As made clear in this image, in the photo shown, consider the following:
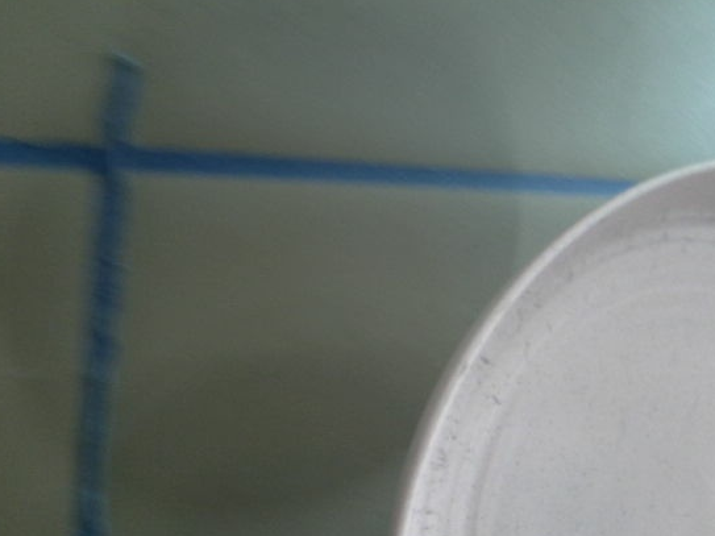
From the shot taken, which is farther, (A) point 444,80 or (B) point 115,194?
(A) point 444,80

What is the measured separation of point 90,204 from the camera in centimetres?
22.1

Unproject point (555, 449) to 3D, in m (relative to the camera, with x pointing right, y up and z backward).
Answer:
(0.061, -0.056, -0.190)

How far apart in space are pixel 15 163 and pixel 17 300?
4.8cm

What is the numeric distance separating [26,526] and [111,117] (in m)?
0.156

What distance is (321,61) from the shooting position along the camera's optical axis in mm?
254

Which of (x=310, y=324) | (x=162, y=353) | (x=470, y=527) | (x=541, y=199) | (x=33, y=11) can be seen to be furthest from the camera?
(x=541, y=199)

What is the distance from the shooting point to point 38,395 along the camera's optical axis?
0.222 m

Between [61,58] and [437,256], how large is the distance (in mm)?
175

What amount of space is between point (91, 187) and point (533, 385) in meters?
0.167

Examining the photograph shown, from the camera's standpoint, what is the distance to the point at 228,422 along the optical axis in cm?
25.6

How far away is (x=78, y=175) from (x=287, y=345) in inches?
4.20

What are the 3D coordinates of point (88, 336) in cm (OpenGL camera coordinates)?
(-10.0, -2.6, -22.7)

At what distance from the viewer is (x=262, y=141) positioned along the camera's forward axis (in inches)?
9.74

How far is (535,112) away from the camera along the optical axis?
1.004 feet

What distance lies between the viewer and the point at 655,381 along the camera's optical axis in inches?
8.03

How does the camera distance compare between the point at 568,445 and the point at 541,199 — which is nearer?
the point at 568,445

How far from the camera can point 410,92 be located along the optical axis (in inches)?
10.78

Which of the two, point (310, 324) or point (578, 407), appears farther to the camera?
point (310, 324)

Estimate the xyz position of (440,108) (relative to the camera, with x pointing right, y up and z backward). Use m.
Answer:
(0.038, 0.073, -0.282)

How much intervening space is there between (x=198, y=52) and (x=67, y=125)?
5.5cm

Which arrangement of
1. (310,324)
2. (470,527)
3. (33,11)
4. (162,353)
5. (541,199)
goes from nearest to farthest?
(470,527) → (33,11) → (162,353) → (310,324) → (541,199)

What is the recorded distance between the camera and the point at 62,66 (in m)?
0.213
